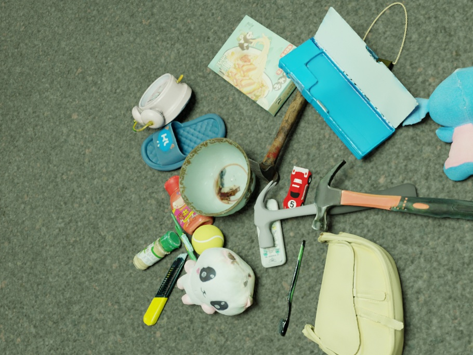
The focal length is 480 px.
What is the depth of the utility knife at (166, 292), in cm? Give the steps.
Edge pixels: (183, 253), (147, 325)
Physical size across the line of sight ≈ 17.2 cm
Size in the image = √((183 − 147)² + (325 − 253)²) = 80 px
Distance = focal length × physical size ÷ size in the image = 480 × 17.2 ÷ 80 = 103.2 cm
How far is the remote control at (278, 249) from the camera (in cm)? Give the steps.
Edge pixels: (267, 199), (277, 266)
Physical size across the line of sight ≈ 13.5 cm
Size in the image = √((277 − 267)² + (266 − 199)²) = 68 px
Distance = focal length × physical size ÷ size in the image = 480 × 13.5 ÷ 68 = 95.3 cm
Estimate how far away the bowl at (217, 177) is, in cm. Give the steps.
Edge pixels: (217, 137), (217, 216)
Physical size across the line of sight ≈ 16.1 cm
Size in the image = 216 − 137 = 79 px
Distance = focal length × physical size ÷ size in the image = 480 × 16.1 ÷ 79 = 97.8 cm
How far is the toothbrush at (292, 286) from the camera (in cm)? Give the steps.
Edge pixels: (305, 242), (281, 336)
Physical size across the line of sight ≈ 18.7 cm
Size in the image = √((305 − 281)² + (336 − 242)²) = 97 px
Distance = focal length × physical size ÷ size in the image = 480 × 18.7 ÷ 97 = 92.5 cm
